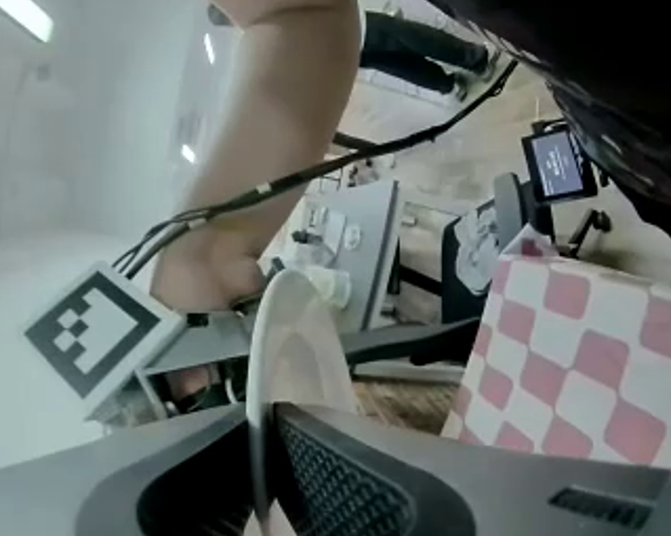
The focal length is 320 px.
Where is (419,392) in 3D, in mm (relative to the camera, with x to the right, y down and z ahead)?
(361, 515, 1320)

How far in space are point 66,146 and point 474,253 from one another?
325.9 centimetres

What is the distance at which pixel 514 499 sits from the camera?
5.4 centimetres

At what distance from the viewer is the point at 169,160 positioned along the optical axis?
8.471 feet

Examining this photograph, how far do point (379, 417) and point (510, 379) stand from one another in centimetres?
61.2

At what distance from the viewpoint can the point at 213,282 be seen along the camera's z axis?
18.7cm

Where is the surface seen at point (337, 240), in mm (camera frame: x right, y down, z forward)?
(14, -145, 1720)

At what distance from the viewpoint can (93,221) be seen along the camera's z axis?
8.082ft

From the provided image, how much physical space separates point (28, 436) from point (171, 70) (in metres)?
3.045

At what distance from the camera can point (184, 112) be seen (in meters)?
2.517

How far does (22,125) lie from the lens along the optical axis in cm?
150.1

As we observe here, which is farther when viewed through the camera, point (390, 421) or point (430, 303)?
point (430, 303)

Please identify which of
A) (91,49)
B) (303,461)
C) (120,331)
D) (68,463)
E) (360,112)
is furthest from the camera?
(360,112)

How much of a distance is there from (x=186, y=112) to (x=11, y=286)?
227.2 cm

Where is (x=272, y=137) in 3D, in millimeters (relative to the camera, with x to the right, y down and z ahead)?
(-42, -91, 208)

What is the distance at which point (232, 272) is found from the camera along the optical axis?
0.197 meters

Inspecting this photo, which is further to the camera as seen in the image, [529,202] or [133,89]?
[133,89]

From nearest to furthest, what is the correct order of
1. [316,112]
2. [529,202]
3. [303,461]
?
[303,461], [316,112], [529,202]

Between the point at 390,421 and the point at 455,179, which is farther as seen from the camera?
the point at 455,179

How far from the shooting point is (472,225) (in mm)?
1180

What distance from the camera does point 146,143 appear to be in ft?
8.084

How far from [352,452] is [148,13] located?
344.8 centimetres

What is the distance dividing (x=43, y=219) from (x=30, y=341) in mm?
3037
